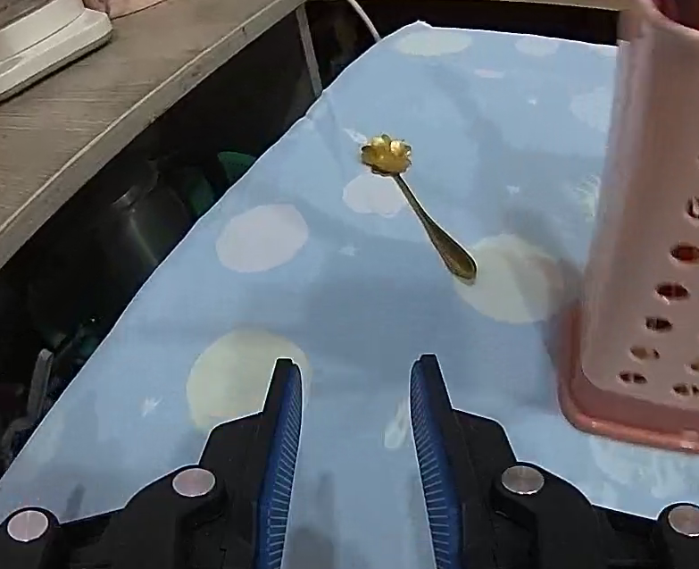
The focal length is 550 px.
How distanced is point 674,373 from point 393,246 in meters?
0.14

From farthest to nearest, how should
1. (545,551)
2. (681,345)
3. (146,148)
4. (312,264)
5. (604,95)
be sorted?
(146,148)
(604,95)
(312,264)
(681,345)
(545,551)

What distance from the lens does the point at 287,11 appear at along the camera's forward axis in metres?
0.45

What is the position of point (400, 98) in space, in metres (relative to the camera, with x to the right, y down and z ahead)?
(0.033, -0.121, 0.347)

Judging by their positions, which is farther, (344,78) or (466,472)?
(344,78)

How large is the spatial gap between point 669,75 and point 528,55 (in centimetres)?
31.7

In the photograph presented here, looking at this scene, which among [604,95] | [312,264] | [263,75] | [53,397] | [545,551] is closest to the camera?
[545,551]

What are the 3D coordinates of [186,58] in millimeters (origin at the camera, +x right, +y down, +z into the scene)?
(-122, -165, 374)

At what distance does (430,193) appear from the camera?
27.6 cm

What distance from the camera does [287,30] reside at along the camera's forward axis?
1.844 feet

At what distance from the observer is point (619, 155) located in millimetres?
127

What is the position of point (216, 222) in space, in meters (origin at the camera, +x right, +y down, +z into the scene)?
(-0.072, -0.033, 0.293)

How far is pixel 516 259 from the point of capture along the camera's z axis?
238 millimetres

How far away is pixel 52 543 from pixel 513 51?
0.41 m

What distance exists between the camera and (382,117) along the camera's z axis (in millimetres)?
333

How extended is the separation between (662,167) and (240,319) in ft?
0.61

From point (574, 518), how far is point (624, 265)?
3.24 inches

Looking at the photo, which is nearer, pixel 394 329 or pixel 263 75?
pixel 394 329

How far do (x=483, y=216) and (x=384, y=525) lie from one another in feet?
0.50

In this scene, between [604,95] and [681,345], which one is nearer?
[681,345]

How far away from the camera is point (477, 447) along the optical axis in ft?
0.29

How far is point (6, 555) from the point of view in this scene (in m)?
0.06

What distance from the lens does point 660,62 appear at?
0.09 m
